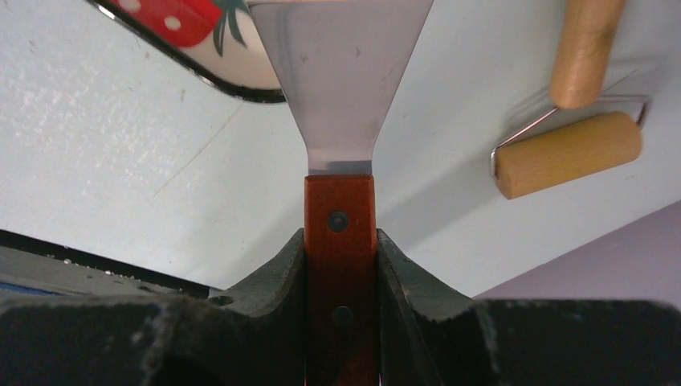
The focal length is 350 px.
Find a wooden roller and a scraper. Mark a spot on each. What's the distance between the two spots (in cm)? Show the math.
Wooden roller: pixel (597, 144), depth ≈ 24.4 cm
Scraper: pixel (339, 43), depth ≈ 9.6 cm
Gap across the image ≈ 18.2 cm
Depth gap = 24.4 - 9.6 = 14.8 cm
Straight-line distance = sqrt(gap across the image^2 + depth gap^2) = sqrt(18.2^2 + 14.8^2) = 23.5 cm
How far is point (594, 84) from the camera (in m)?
0.206
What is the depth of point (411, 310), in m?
0.068
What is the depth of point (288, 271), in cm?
9.4
